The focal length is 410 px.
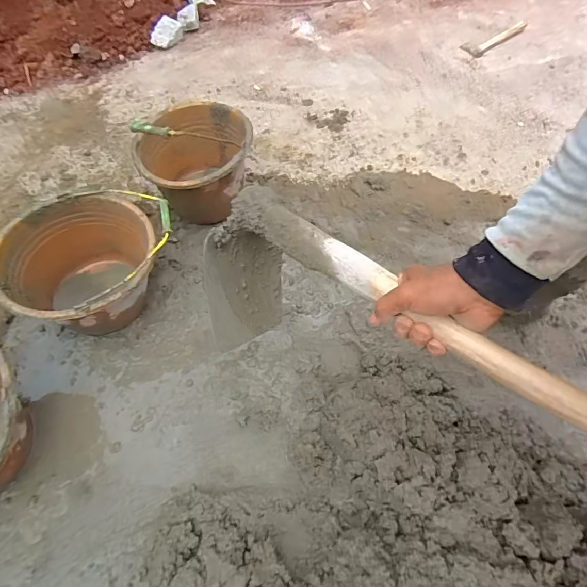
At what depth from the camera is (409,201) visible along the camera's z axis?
106.4 centimetres

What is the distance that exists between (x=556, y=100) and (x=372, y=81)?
606 mm

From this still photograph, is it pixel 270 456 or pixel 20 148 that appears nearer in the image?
pixel 270 456

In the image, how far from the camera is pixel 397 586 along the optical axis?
52.9cm

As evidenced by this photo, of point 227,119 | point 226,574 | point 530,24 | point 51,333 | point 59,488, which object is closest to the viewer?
point 226,574

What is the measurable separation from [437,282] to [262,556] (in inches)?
18.93

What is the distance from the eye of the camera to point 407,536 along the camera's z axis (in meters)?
0.592

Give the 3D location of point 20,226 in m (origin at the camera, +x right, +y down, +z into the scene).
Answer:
(-0.499, -0.124, 0.732)

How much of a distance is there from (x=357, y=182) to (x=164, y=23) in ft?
3.049

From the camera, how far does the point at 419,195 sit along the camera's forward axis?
107.6cm

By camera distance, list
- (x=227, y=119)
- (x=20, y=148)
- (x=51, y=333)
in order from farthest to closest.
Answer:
(x=20, y=148) > (x=227, y=119) > (x=51, y=333)

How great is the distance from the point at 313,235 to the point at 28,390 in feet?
2.115

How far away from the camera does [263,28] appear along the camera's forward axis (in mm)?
1479

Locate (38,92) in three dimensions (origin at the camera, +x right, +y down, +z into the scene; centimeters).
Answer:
(-79.3, -62.7, 123.0)

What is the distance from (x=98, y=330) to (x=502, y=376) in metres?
0.751

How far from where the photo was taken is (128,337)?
83.2cm

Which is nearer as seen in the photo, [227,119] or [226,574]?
[226,574]

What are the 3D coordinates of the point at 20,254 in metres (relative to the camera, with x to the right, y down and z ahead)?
(-0.504, -0.073, 0.741)

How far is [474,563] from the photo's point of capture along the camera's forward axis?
51.9 centimetres

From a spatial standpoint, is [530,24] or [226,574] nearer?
[226,574]

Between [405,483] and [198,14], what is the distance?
5.377 feet

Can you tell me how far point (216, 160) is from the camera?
105.4cm

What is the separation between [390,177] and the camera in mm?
1112
